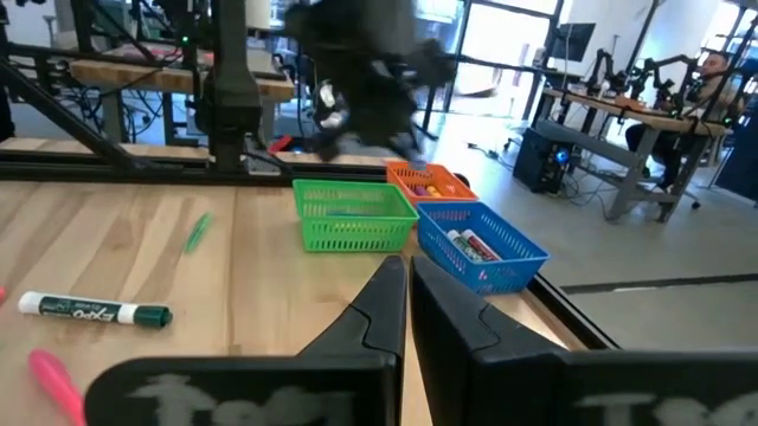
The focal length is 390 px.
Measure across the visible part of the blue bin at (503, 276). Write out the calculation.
Physical size ≈ 17.1 cm
Edge pixels: (420, 202), (526, 285)
Apparent size = √((526 - 420)² + (285 - 202)²) = 135 px
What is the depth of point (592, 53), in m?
3.603
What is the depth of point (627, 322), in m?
1.823
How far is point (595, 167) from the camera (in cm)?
358.2
